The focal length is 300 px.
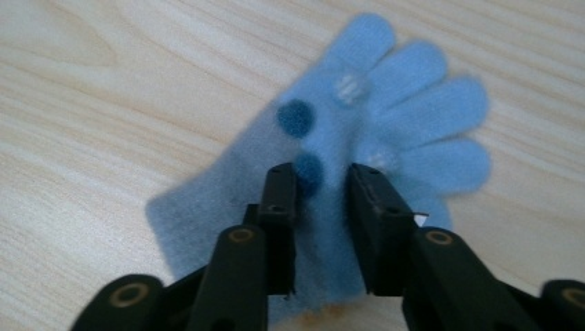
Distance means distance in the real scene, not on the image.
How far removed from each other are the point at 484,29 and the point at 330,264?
0.353 ft

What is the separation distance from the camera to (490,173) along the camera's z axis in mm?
110

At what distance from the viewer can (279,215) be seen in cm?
6.6

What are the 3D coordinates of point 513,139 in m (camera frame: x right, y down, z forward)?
(0.083, -0.009, 0.111)

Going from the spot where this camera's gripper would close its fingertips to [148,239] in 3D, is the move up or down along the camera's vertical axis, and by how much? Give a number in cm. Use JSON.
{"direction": "down", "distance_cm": 2.1}

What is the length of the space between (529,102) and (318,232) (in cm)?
9.7

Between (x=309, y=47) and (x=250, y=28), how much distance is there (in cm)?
2.5

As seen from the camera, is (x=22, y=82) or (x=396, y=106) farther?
(x=22, y=82)

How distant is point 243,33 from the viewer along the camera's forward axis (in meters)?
0.12

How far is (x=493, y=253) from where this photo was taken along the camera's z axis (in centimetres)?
10.8

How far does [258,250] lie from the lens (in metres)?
0.06

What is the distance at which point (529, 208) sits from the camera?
0.357ft

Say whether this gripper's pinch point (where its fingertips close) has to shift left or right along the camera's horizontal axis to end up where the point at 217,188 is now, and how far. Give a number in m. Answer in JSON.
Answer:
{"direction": "left", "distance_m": 0.032}

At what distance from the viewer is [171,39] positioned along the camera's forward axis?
0.12 metres

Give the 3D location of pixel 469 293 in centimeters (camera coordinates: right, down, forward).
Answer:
(2.9, 2.1, 4.9)

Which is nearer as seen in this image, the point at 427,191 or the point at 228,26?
the point at 427,191

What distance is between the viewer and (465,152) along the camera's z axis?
0.330 feet

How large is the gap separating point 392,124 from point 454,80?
44 mm

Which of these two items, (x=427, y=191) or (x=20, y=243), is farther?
(x=20, y=243)

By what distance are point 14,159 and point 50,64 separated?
4.0cm

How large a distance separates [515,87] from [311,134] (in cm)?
8.6

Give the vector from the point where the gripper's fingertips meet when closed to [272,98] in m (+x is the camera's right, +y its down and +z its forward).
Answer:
(-0.016, -0.032, 0.003)

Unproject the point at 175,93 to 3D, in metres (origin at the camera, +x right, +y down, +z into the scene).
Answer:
(-0.046, -0.028, 0.118)

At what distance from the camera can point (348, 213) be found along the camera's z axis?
0.09 m

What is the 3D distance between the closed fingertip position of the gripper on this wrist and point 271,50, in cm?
5.5
